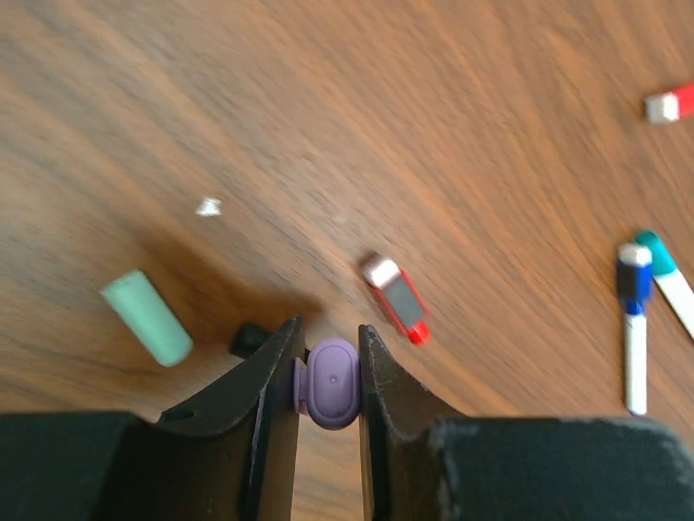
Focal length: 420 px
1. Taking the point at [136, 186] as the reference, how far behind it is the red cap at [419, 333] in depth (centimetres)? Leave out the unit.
4.3
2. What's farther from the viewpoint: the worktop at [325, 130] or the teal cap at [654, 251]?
teal cap
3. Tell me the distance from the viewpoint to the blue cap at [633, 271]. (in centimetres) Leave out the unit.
22.1
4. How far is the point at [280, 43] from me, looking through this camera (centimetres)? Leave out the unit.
13.8
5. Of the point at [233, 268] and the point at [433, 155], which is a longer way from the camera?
point at [433, 155]
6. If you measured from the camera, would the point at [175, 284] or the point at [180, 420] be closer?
point at [180, 420]
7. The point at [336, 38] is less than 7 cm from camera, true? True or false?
false
